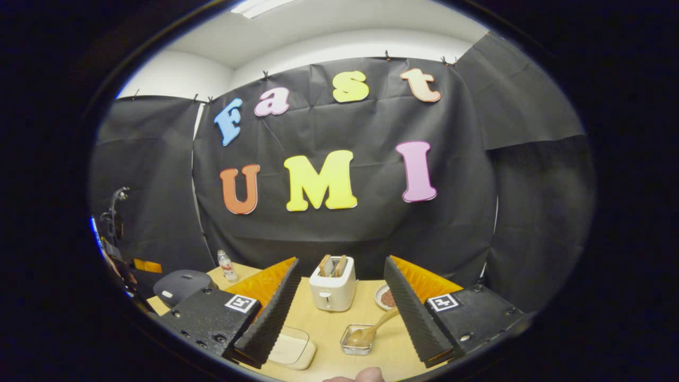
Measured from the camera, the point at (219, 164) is 893mm away.
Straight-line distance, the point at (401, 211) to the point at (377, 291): 423mm.
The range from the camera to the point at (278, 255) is 872mm.
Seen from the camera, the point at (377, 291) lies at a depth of 545mm.
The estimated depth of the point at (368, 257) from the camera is 807mm.
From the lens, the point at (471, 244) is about 690mm away.
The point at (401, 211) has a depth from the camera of 773mm.
